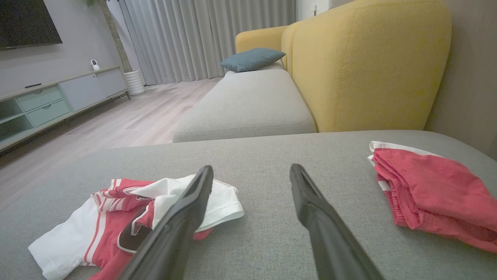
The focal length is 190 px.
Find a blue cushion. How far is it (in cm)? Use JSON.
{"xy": [245, 61], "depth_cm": 164.1}
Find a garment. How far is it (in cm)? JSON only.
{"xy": [442, 202], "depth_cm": 20.8}
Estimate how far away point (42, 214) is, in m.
0.359
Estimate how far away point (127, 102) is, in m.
2.829
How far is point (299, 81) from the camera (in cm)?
109.0
